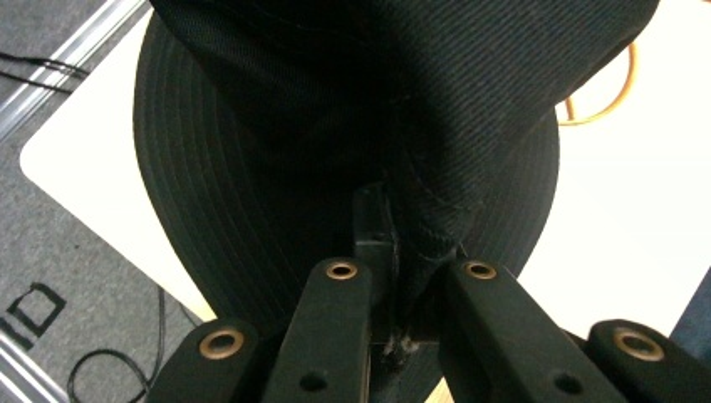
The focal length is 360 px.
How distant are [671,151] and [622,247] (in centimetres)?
11.2

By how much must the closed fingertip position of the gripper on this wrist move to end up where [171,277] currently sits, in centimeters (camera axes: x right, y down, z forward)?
(-17.9, 6.5, 22.3)

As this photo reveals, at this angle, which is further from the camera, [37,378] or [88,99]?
[37,378]

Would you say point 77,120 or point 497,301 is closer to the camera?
point 497,301

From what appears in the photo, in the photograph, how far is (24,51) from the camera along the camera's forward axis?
1041mm

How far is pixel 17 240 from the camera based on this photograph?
3.113ft

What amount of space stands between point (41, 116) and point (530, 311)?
132.9cm

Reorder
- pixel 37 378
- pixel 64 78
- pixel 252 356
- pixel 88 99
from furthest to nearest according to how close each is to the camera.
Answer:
pixel 64 78 > pixel 37 378 > pixel 88 99 > pixel 252 356

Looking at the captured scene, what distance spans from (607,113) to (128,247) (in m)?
0.49

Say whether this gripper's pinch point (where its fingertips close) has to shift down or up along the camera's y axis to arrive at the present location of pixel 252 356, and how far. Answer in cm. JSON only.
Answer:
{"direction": "down", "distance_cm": 1.8}

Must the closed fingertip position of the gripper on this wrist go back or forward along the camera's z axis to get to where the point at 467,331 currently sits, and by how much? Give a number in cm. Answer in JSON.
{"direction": "back", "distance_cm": 4.5}

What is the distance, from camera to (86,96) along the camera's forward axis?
0.37 metres

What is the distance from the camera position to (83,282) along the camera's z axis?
93.4 cm

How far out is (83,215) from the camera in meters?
0.35

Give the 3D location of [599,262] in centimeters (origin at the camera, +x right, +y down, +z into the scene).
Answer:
(23.4, 5.9, 34.3)

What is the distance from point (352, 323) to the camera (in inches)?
2.42

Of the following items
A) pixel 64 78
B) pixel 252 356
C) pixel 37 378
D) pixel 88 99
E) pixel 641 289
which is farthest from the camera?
pixel 64 78

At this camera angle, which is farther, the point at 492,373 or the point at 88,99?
the point at 88,99

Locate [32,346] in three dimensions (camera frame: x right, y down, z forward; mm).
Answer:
(-808, 366, 908)

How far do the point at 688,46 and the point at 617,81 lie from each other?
0.09 meters

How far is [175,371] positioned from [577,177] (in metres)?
0.40

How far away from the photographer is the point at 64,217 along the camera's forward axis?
3.155ft

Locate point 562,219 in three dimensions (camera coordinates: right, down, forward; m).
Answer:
(0.203, 0.018, 0.350)

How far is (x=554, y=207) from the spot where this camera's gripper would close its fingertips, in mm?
303

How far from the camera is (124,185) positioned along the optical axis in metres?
0.35

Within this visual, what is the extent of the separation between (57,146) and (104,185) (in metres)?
0.07

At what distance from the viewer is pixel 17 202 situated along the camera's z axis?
0.96 meters
